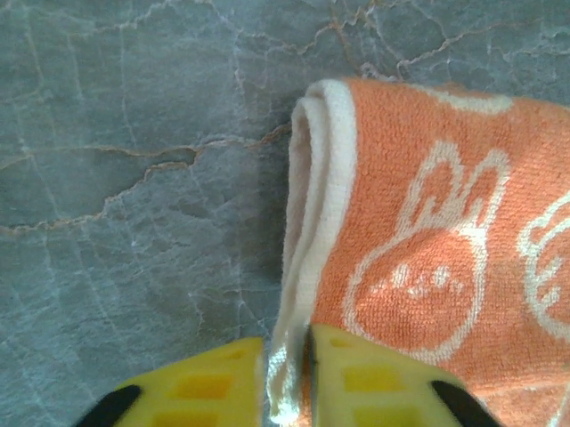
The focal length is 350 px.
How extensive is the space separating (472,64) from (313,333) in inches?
3.83

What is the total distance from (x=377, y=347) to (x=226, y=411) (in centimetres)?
3.7

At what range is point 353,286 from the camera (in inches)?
3.74

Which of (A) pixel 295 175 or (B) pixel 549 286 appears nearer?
(A) pixel 295 175

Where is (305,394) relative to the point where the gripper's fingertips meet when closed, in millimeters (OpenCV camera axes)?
(5, 14, 0)

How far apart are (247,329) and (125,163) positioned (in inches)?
2.25

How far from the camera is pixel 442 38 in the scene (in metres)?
0.106

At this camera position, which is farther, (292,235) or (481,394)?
(481,394)

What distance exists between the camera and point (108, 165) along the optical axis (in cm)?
8.4

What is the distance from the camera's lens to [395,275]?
99 millimetres

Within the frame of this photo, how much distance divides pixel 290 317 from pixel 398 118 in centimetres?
5.6

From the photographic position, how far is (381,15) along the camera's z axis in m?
0.099

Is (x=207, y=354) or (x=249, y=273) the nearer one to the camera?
(x=207, y=354)

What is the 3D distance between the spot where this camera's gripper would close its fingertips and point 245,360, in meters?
0.022

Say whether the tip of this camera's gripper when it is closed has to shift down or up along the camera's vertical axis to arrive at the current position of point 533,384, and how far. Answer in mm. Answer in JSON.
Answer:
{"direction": "down", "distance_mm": 26}

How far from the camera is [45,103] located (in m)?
0.078

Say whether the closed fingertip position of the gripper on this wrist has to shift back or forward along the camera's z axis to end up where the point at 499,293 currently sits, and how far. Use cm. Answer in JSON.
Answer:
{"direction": "forward", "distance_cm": 2.0}

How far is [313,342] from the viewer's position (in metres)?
0.082

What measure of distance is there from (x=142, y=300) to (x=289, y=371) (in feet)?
0.141

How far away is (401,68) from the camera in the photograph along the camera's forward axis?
103 mm

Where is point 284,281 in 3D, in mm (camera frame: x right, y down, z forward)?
(1, 18, 96)

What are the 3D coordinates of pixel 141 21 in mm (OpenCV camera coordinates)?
(-32, -45, 81)

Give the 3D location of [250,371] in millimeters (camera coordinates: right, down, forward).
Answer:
(-6, 32, 70)

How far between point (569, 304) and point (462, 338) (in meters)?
0.047

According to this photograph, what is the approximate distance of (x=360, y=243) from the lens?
0.298ft
